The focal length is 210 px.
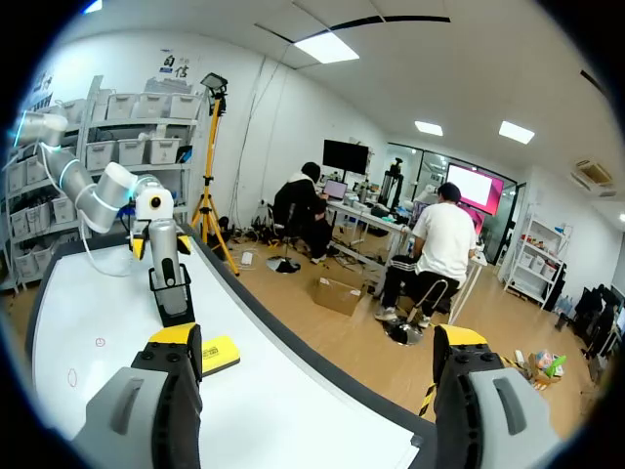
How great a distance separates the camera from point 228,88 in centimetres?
193.2

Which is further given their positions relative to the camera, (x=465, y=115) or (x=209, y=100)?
(x=465, y=115)

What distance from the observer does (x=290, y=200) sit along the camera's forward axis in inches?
72.41

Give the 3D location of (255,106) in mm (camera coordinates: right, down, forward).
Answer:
(-863, -1831, 2343)

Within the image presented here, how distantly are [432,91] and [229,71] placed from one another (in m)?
2.905

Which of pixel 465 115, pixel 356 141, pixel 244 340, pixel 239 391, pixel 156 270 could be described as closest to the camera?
pixel 239 391

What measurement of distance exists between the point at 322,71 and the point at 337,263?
300.0cm

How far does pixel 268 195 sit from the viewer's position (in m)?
3.083

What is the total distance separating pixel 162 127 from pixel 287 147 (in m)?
2.077

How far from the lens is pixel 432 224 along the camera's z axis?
1.259 meters

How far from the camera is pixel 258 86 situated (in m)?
2.224

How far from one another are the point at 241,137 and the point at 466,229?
2727mm

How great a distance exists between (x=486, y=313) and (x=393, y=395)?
2.027 m

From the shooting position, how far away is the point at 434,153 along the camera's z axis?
4.595 m

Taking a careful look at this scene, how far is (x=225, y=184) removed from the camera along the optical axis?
2.469 meters

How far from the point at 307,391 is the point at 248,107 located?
3001mm

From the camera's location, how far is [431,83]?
6.478ft

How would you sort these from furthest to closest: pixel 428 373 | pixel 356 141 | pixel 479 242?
pixel 356 141 → pixel 479 242 → pixel 428 373

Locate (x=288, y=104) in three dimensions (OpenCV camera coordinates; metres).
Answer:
(-0.453, -2.104, 2.700)

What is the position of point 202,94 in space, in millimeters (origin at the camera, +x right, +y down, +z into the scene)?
(-1139, -1434, 1428)

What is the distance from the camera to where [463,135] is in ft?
10.551

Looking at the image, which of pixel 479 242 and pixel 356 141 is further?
pixel 356 141

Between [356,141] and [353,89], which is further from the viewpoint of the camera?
[356,141]
